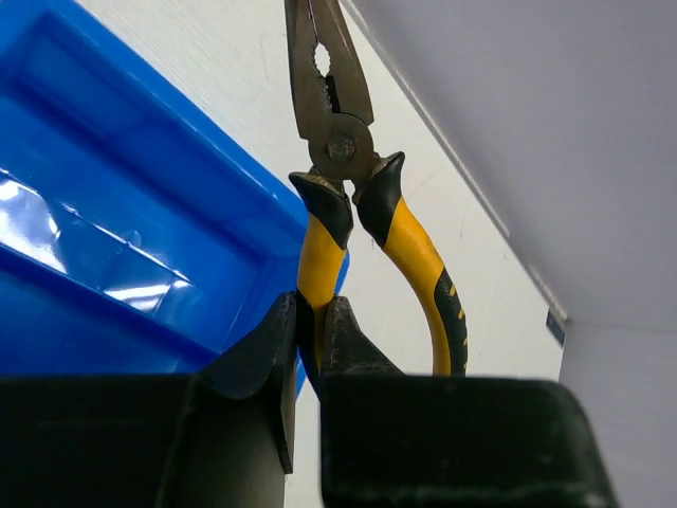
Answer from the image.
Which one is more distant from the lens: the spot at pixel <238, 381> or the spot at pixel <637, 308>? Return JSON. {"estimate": "spot at pixel <637, 308>"}
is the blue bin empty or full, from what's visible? The visible part of the blue bin looks empty.
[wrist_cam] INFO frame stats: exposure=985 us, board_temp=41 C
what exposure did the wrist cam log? 985 us
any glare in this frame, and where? yes, bright reflections inside the blue bin
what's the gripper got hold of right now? one handle of the yellow-and-black pliers
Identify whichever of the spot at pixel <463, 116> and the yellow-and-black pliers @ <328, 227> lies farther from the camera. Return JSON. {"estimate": "spot at pixel <463, 116>"}
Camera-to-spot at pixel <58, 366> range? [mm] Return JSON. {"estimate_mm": 222}
